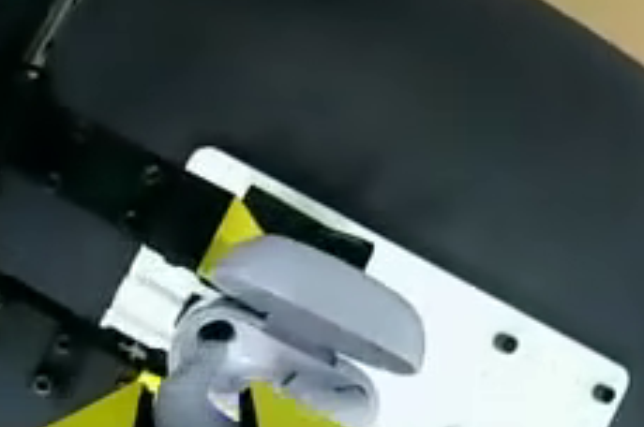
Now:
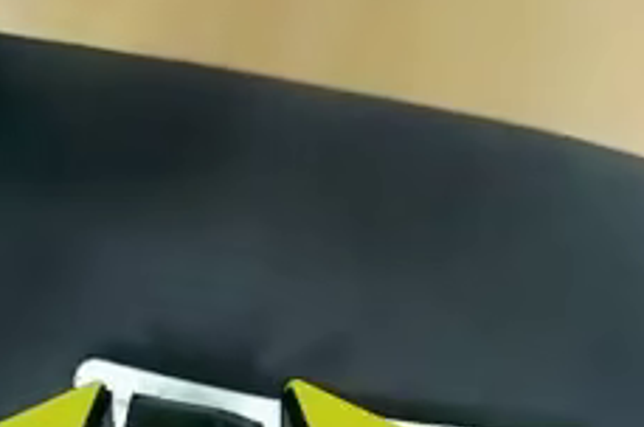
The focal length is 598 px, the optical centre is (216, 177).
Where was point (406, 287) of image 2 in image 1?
[513, 167]
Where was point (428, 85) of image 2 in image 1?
hidden
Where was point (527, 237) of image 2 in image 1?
[622, 163]
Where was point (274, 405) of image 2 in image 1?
[374, 237]
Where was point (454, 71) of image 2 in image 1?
hidden
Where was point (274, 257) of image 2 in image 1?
[404, 100]
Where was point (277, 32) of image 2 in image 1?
out of view
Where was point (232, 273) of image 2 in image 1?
[362, 103]
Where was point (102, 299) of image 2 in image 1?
[231, 93]
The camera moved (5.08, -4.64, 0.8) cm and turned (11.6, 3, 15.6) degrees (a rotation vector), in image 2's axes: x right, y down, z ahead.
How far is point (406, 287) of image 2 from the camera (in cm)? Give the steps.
In image 1: (513, 167)
Lens distortion: too large to triangulate
Depth ≈ 31.3 cm
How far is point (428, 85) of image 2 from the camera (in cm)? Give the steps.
In image 1: hidden, so can't triangulate
Depth ≈ 115.8 cm
